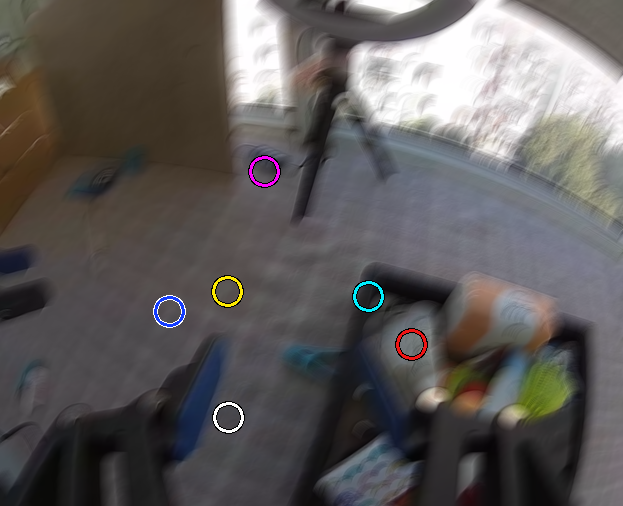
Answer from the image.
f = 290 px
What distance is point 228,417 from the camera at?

Roughly 25.1 cm

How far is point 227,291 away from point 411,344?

Roughly 20.9 cm

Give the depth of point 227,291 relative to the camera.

Roughly 32.9 cm

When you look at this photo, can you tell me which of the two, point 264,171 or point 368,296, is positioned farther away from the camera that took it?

Point 264,171

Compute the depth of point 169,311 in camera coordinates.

Roughly 31.4 cm

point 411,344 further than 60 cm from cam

No

